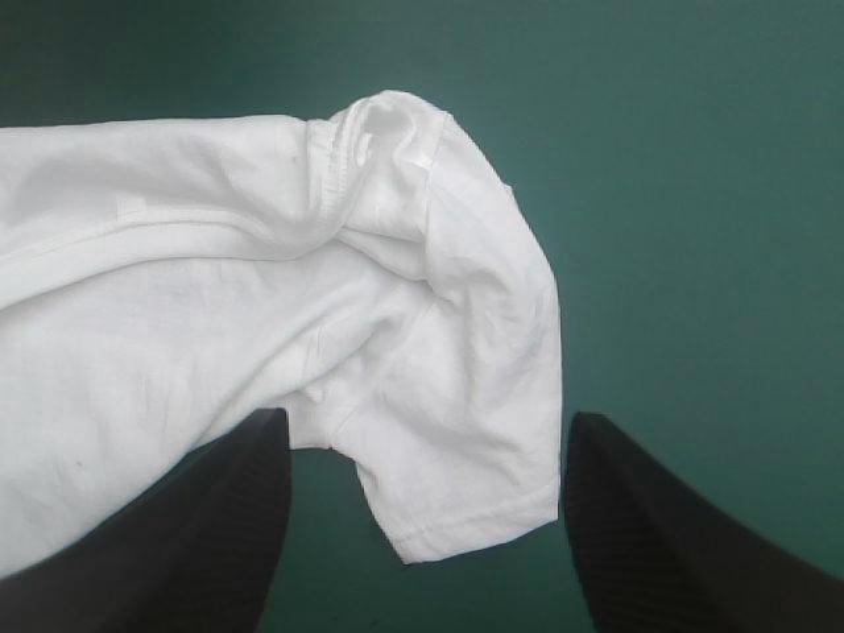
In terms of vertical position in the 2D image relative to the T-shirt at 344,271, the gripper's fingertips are further down.
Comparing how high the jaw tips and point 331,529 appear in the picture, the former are higher.
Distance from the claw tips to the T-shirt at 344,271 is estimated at 20.1 centimetres.
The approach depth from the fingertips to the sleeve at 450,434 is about 16.1 centimetres.
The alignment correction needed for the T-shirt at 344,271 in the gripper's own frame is 3.9 centimetres left and 3.2 centimetres down.
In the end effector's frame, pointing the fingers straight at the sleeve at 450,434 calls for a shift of 1.2 centimetres right and 10.2 centimetres down.
